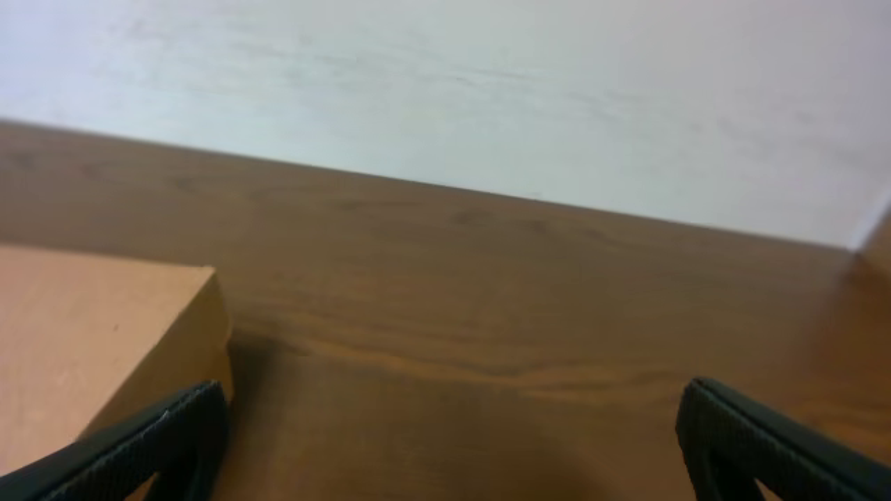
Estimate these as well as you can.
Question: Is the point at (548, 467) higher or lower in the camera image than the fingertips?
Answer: Lower

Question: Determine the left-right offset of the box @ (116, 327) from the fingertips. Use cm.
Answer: Left by 14.0 centimetres

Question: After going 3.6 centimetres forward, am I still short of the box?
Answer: Yes

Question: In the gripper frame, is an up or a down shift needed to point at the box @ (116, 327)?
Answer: Down

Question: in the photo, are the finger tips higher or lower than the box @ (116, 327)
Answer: Lower

